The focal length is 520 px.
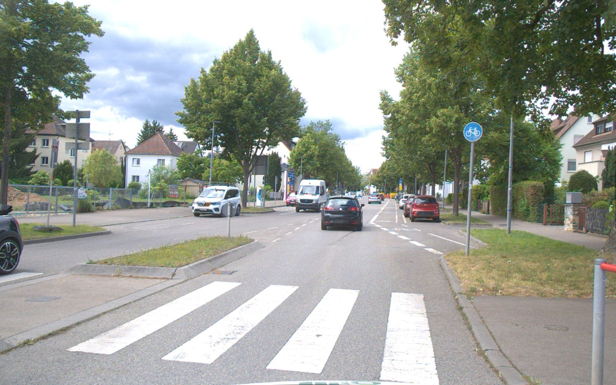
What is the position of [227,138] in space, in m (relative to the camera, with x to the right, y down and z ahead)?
(-6.46, -3.66, 39.26)

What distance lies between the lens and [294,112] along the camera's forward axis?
130 feet

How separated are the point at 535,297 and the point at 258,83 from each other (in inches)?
1243

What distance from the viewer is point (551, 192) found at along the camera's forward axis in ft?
128

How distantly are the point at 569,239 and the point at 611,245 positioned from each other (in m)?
7.90

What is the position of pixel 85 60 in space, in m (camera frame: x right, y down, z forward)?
(-6.96, -3.77, 15.83)

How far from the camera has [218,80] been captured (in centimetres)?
3699

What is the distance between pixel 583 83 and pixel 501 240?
4.82 m

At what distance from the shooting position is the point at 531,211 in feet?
91.3

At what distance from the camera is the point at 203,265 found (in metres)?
10.0

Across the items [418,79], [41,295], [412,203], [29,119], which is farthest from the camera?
[412,203]

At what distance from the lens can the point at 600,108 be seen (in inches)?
572

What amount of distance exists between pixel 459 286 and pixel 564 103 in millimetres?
9617

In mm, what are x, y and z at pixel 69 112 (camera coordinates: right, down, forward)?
(-8764, -2636, 18637)

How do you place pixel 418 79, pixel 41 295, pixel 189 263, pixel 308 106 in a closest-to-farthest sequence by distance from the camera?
1. pixel 41 295
2. pixel 189 263
3. pixel 418 79
4. pixel 308 106

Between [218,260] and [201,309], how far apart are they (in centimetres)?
400

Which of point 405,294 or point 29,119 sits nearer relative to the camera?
point 405,294

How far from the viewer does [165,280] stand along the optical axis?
29.0 feet

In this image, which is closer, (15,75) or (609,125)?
(15,75)

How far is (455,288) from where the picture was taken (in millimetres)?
8452

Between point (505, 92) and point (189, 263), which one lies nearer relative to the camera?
point (189, 263)

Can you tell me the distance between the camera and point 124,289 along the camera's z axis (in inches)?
317

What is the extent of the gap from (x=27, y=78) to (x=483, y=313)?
15555 millimetres
